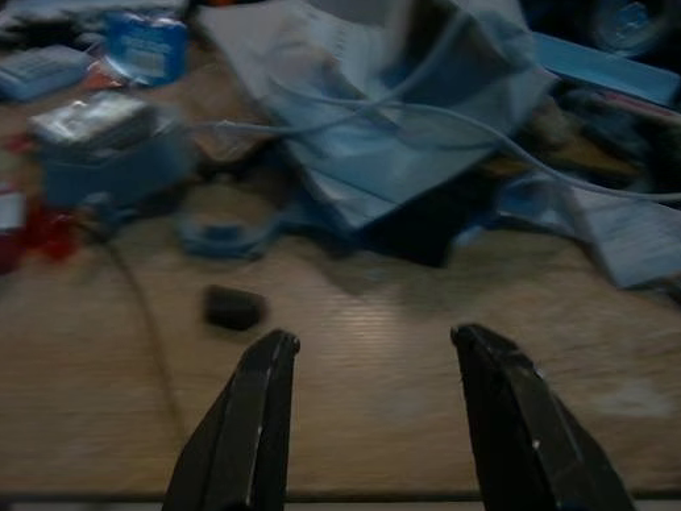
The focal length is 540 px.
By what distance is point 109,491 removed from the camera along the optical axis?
0.631ft

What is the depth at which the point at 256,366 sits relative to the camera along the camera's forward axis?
0.089 metres

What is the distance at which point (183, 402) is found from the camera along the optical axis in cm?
22.2

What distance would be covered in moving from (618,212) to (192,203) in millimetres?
242

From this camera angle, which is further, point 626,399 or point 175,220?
point 175,220

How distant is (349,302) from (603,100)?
0.215 m

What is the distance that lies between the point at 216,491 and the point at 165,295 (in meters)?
0.218

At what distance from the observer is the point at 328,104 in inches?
12.12

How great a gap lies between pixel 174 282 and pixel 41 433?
94 millimetres

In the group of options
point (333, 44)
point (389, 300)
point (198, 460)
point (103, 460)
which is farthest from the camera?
point (333, 44)

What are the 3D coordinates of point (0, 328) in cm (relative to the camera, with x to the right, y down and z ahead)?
(-16.4, 3.5, 25.4)

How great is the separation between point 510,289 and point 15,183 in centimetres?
32.1

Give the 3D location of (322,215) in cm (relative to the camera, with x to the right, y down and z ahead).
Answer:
(-1.1, -2.3, 31.2)

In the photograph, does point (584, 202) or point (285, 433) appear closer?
point (285, 433)

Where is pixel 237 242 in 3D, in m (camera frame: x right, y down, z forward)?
(-0.056, -0.007, 0.290)

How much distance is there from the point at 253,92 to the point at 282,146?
37 millimetres

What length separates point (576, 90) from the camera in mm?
363

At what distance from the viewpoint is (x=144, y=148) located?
298 mm

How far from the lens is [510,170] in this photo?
0.984 feet

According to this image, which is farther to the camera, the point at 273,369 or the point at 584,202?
the point at 584,202

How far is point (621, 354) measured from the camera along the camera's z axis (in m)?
0.243

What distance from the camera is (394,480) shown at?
19.8 cm

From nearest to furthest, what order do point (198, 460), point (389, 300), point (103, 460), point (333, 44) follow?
point (198, 460)
point (103, 460)
point (389, 300)
point (333, 44)
